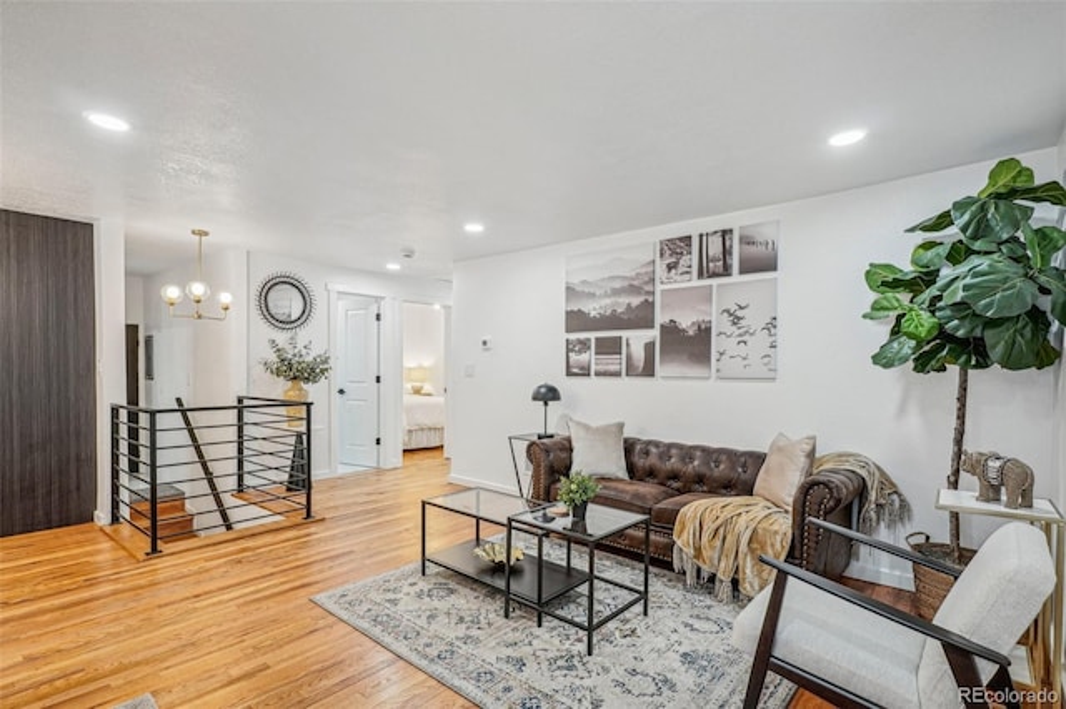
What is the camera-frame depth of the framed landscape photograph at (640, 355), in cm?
441.4
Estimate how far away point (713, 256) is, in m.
3.980
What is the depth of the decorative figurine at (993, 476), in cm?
238.9
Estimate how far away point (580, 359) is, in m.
4.809
